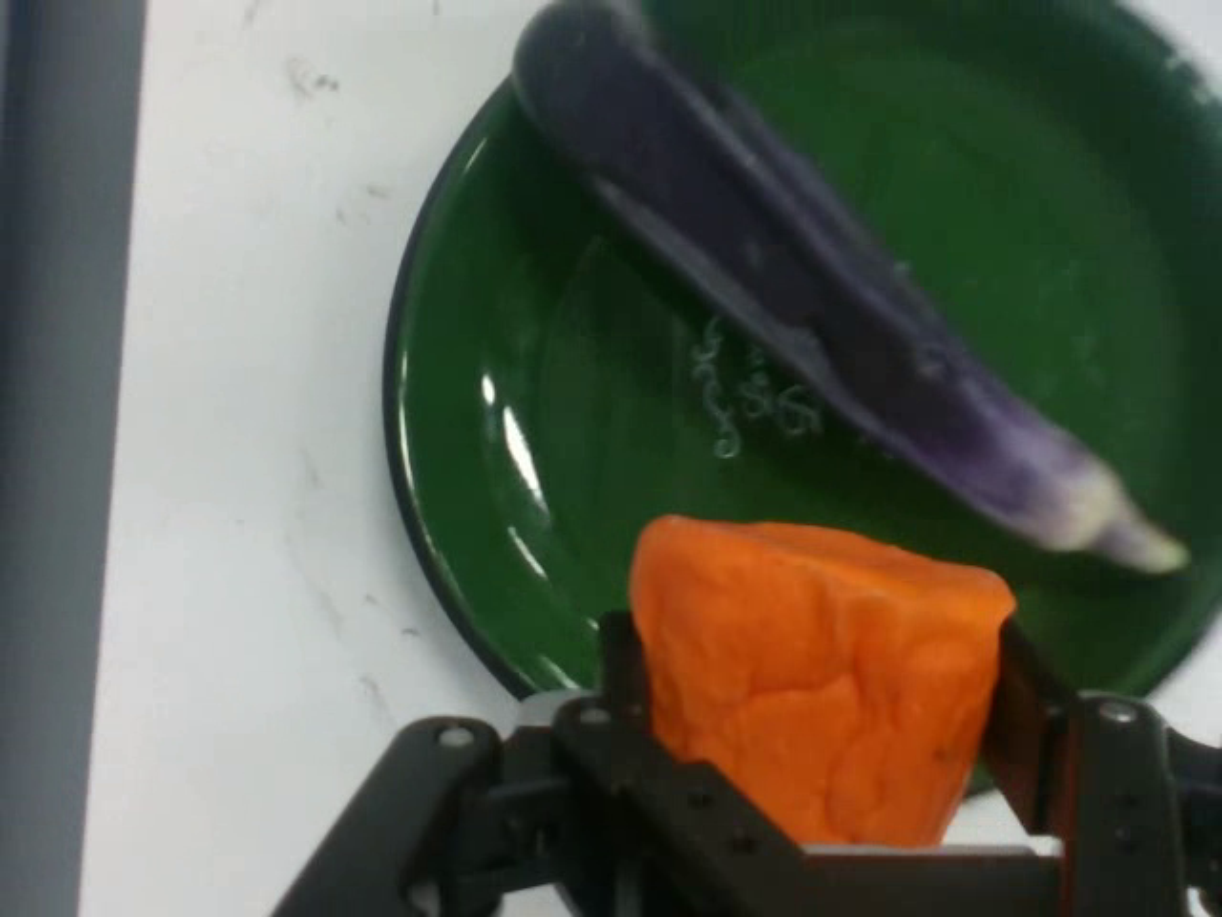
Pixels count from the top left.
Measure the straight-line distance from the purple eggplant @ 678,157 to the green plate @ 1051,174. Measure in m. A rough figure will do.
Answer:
approximately 0.10 meters
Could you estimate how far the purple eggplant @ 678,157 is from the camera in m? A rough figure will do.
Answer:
approximately 0.28 meters
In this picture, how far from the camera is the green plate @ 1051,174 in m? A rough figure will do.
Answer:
approximately 0.30 meters
